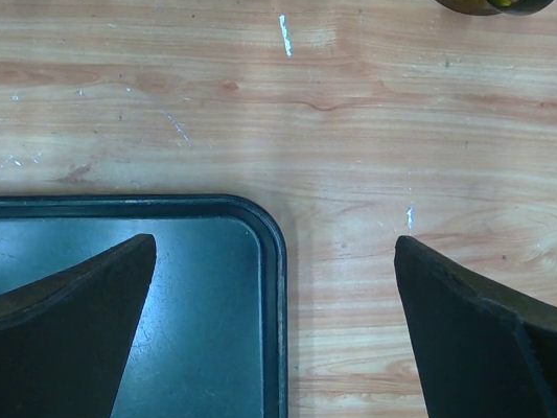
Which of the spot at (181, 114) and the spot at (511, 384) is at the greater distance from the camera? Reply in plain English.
The spot at (181, 114) is the farther one.

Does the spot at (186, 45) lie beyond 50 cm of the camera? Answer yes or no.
No

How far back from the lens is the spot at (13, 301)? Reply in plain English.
Roughly 8.9 cm from the viewpoint.

